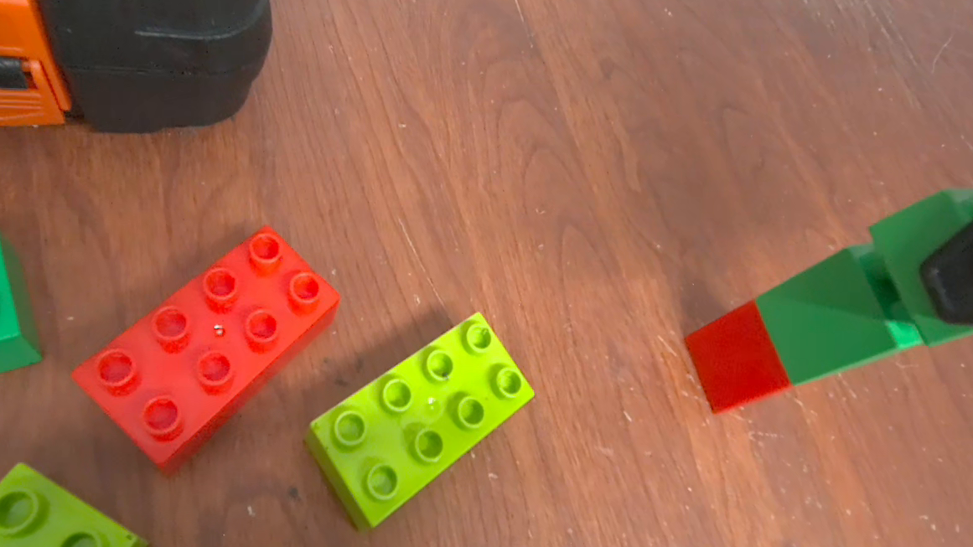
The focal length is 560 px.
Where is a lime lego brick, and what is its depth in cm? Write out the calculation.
Position in the image: (411, 424)
Edge pixels: (330, 482), (512, 361)
Span in the image = sqrt((512 - 330)**2 + (482 - 361)**2) = 219 px
True span ~ 6.5 cm
Distance = focal length * true span / span in the image = 560 * 6.5 / 219 = 16.6 cm
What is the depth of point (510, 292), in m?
0.215
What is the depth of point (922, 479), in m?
0.249
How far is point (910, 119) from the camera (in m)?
0.373
